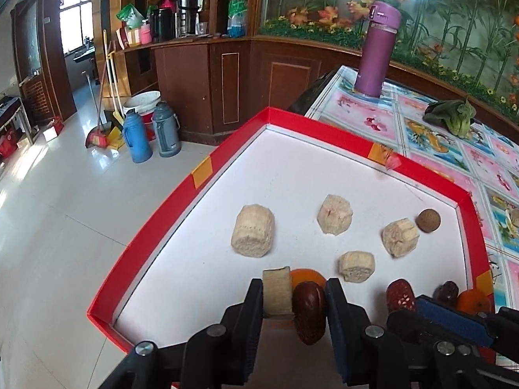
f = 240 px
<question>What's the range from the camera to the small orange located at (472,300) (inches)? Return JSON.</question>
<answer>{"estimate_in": 5.3}</answer>
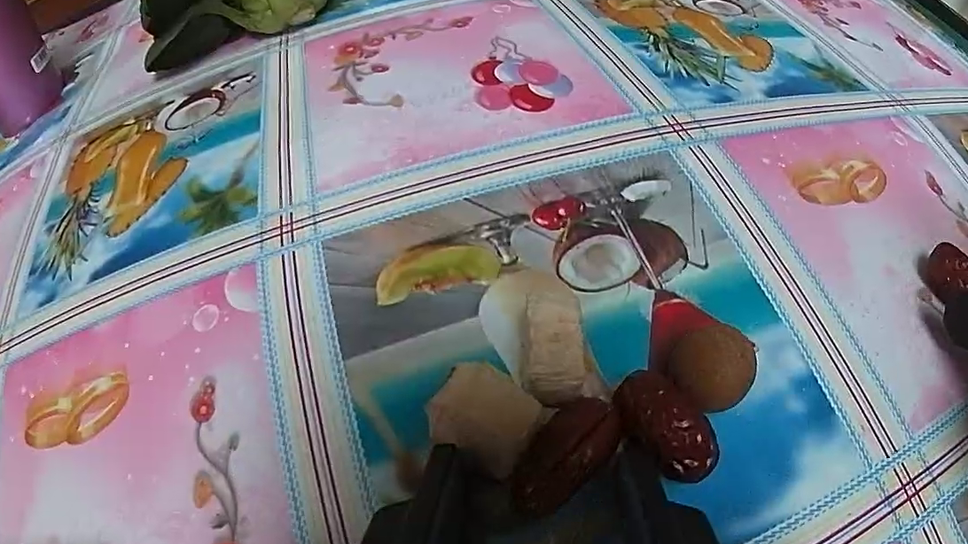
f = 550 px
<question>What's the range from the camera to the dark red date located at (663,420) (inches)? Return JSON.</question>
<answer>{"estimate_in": 4.4}</answer>
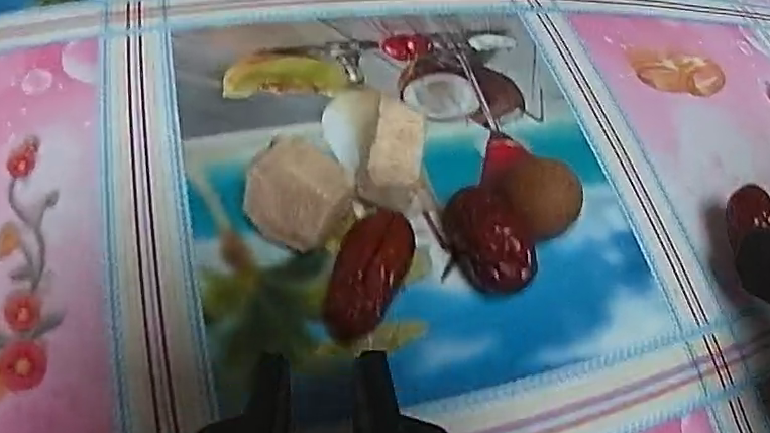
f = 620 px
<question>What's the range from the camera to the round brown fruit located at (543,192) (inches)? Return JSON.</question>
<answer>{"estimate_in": 6.0}</answer>
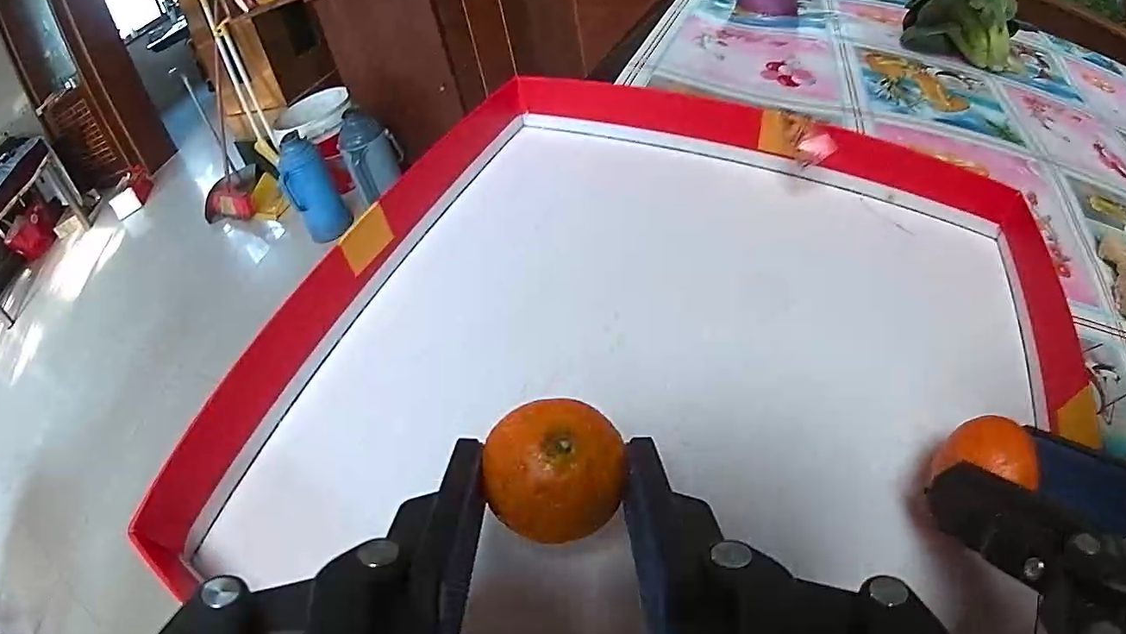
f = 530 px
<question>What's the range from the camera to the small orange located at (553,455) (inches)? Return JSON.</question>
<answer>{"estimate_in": 4.0}</answer>
